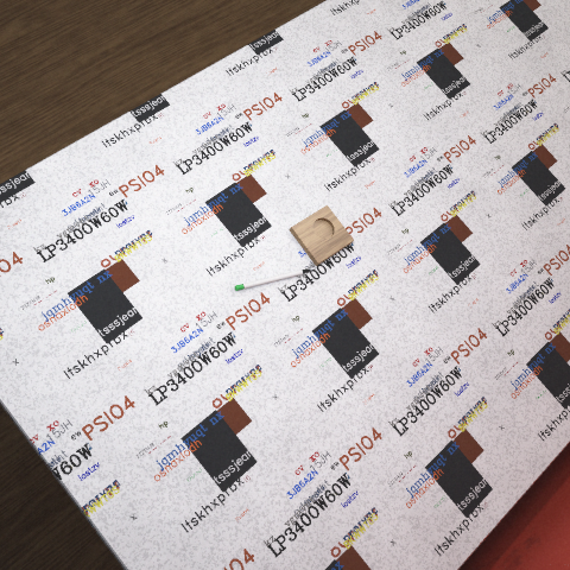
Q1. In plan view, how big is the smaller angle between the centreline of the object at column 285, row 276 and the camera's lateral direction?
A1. 21°

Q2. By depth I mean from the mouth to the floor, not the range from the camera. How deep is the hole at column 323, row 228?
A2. 6 millimeters

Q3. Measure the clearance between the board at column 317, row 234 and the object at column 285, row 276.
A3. 9 millimeters

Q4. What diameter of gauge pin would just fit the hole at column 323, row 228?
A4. 33 millimeters

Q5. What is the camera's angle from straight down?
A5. 27°

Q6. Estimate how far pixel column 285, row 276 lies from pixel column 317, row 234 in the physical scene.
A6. 89 millimeters

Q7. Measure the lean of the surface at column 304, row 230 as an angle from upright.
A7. 89°

